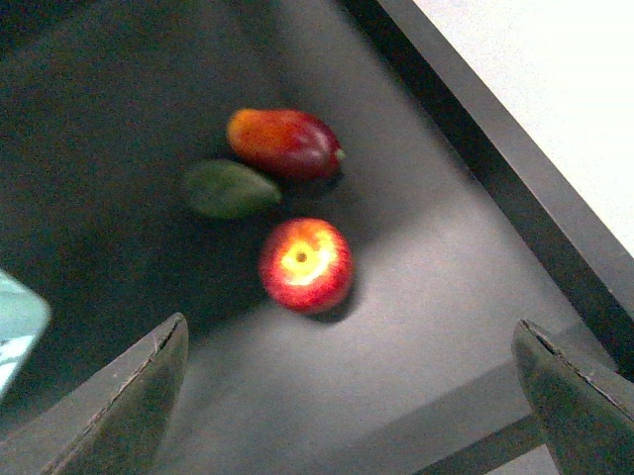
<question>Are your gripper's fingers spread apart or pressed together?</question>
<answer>Spread apart</answer>
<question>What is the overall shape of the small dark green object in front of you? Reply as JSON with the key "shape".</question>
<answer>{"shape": "oval"}</answer>
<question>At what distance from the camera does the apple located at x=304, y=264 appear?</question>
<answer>I'd say 30.9 cm.</answer>
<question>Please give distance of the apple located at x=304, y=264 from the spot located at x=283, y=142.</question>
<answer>Looks like 11.6 cm.</answer>
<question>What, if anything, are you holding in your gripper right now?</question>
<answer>I'm not holding anything in my gripper.</answer>
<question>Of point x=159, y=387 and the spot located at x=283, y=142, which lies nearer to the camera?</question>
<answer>Point x=159, y=387 is closest.</answer>
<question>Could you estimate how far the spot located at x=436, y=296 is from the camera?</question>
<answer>Around 33.4 cm.</answer>
